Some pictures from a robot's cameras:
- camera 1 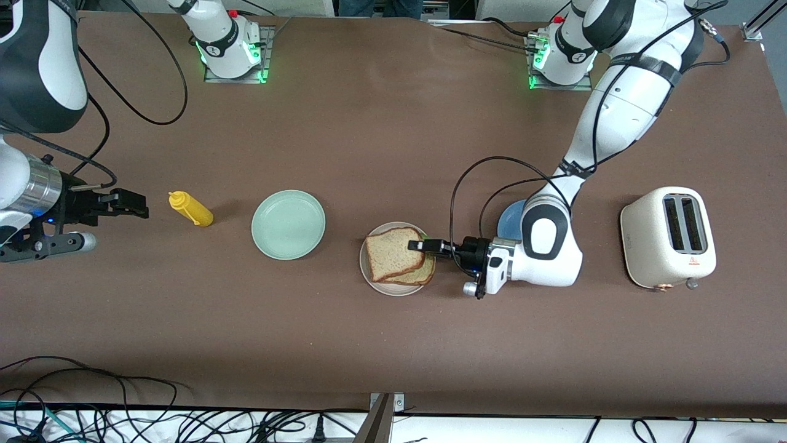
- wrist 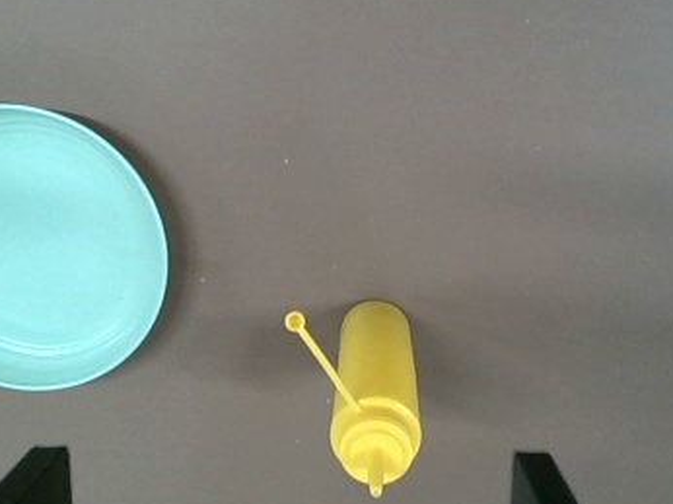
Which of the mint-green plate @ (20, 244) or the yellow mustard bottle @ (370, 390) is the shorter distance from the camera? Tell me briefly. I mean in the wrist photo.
Looks like the yellow mustard bottle.

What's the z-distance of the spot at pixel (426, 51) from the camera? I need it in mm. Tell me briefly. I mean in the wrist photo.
Around 467 millimeters.

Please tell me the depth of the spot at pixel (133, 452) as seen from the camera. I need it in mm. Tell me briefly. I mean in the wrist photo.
571 millimeters, roughly.

